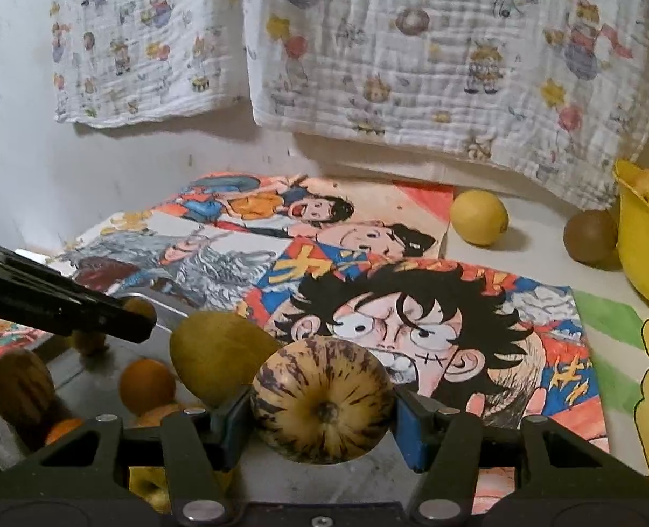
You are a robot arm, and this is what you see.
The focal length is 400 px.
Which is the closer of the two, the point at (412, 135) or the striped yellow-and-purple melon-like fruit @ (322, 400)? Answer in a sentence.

Between the point at (412, 135) and the striped yellow-and-purple melon-like fruit @ (322, 400), the one closer to the camera is the striped yellow-and-purple melon-like fruit @ (322, 400).

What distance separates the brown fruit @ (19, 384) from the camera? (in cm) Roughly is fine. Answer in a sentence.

The brown fruit @ (19, 384) has a depth from the camera of 19cm.

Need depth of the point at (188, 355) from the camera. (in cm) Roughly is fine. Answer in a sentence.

In camera coordinates, the point at (188, 355) has a depth of 20cm.

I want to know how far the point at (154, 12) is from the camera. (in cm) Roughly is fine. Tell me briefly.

The point at (154, 12) appears at a camera distance of 49cm.

